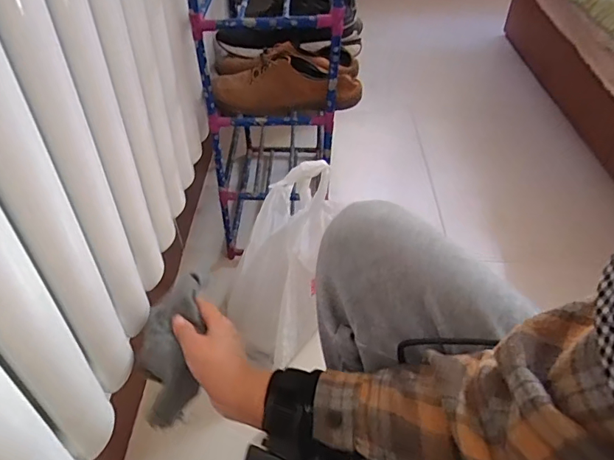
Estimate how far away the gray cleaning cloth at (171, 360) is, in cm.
52.6
